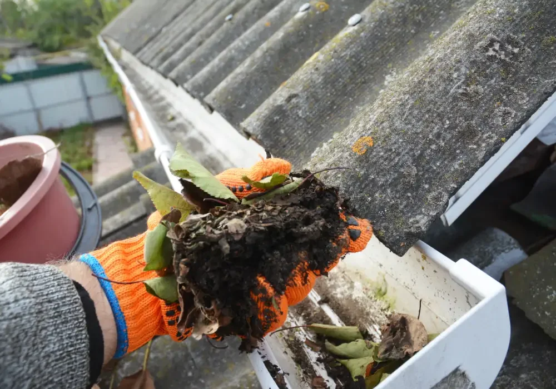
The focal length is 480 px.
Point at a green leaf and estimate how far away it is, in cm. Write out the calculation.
Position in the image: (198, 174)
Opposite edges: (172, 155), (238, 200)
Apparent size = √((238 − 172)² + (200 − 155)²) = 80 px
Actual size ≈ 6.0 cm
Depth = focal length × actual size ÷ apparent size = 480 × 6.0 ÷ 80 = 36.0 cm
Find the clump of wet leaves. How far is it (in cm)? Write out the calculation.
Position in the image: (236, 244)
Opposite edges: (146, 281), (346, 208)
Apparent size = √((346 − 146)² + (281 − 208)²) = 213 px
Actual size ≈ 14.8 cm
Depth = focal length × actual size ÷ apparent size = 480 × 14.8 ÷ 213 = 33.4 cm
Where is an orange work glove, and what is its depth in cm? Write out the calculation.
Position in the image: (164, 316)
Opposite edges: (109, 300), (365, 220)
Apparent size = √((365 − 109)² + (300 − 220)²) = 268 px
Actual size ≈ 20.2 cm
Depth = focal length × actual size ÷ apparent size = 480 × 20.2 ÷ 268 = 36.2 cm
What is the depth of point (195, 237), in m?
0.313
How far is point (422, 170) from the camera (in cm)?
38.2
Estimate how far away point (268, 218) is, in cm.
32.7
